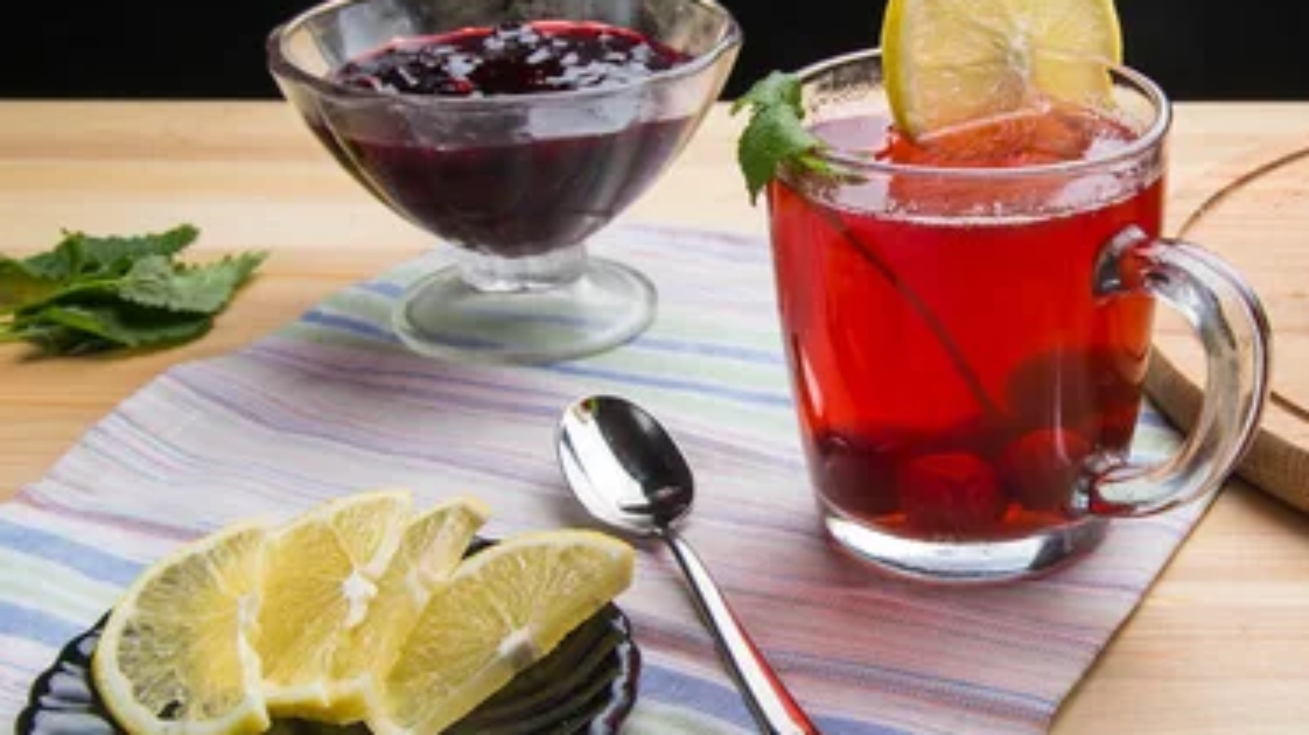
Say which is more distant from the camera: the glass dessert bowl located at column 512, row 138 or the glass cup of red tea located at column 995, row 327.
The glass dessert bowl
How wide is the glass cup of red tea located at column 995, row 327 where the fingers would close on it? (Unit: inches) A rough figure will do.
4 inches
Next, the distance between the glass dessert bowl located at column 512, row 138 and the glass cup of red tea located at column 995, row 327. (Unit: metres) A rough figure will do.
0.19 metres
